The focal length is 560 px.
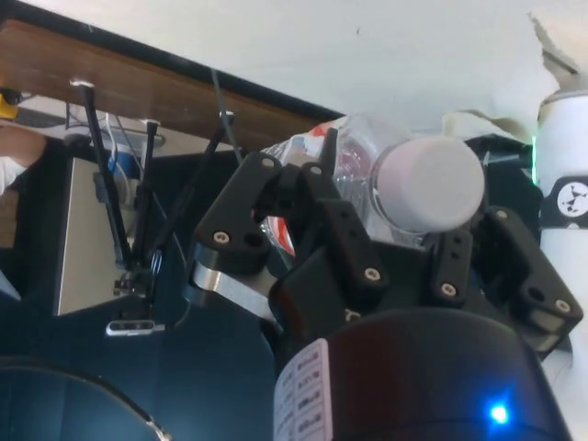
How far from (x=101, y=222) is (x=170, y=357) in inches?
26.35

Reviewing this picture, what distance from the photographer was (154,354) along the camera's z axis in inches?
79.03

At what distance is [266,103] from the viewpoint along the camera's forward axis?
3.290ft

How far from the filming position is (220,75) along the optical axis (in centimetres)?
88.2

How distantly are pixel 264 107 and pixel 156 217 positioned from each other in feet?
1.272

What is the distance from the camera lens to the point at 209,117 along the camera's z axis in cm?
112.7

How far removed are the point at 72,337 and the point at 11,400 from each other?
84.7 centimetres

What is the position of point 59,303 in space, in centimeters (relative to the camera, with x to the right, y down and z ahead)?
(-54.3, 16.8, 129.2)

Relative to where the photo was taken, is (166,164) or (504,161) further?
(166,164)

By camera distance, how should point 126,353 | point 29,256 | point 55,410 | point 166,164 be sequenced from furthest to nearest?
point 29,256 → point 55,410 → point 126,353 → point 166,164

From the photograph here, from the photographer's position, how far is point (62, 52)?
83.2 centimetres

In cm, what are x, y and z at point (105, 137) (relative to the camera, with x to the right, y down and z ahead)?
(-52.8, -25.8, 155.6)

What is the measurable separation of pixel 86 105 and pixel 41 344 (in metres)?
2.398

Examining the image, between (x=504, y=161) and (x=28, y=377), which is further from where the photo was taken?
(x=28, y=377)

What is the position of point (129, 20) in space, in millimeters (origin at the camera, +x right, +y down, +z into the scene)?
(-170, -215, 576)

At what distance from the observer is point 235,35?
58.5 centimetres

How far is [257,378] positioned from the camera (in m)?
1.669

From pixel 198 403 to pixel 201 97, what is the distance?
3.825ft

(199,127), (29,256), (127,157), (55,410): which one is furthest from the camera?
(29,256)

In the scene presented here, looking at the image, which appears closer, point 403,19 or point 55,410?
point 403,19

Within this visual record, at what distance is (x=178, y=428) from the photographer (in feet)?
6.290

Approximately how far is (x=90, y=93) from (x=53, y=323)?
2.174m

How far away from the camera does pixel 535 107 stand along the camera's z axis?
618mm
